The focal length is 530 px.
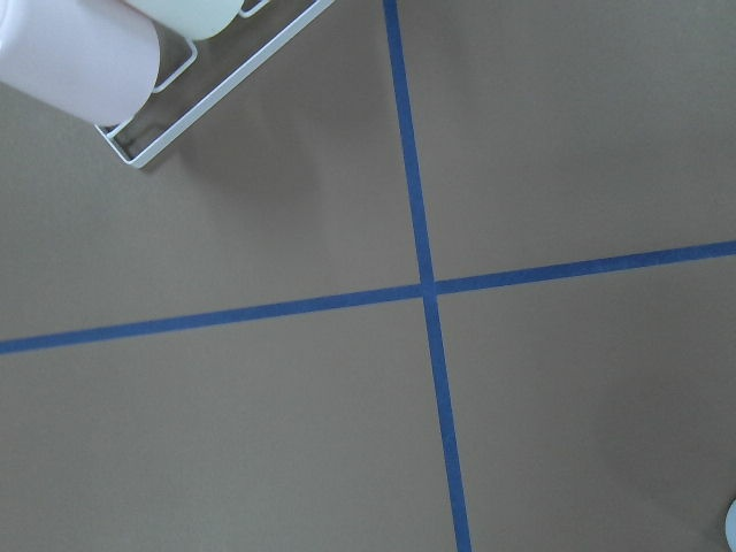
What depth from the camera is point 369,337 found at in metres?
0.389

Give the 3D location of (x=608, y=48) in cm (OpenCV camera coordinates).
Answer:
(17.2, -16.5, 38.2)

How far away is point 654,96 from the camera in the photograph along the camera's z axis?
14.89 inches

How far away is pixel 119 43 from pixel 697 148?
14.96 inches

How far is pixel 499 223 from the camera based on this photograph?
38.4 cm

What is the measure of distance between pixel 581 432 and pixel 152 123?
0.388 m

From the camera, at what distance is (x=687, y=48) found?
0.377m

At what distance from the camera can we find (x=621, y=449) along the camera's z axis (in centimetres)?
37.0

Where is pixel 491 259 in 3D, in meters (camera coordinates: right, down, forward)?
(0.088, -0.014, 0.383)

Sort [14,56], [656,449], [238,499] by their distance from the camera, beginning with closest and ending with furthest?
[14,56] < [656,449] < [238,499]

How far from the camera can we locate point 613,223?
0.377 m

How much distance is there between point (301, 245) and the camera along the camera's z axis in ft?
1.299

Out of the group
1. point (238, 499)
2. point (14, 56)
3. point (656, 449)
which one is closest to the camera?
point (14, 56)

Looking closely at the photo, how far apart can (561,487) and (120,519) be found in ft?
1.065

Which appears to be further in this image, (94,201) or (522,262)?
(94,201)

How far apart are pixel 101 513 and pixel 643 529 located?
0.392 m

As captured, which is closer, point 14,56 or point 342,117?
point 14,56

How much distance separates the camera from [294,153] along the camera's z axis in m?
0.399

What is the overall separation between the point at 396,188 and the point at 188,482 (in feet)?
0.876

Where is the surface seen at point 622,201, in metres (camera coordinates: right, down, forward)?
(0.179, -0.055, 0.377)

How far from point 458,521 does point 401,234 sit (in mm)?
209

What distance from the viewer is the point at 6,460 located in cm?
41.0
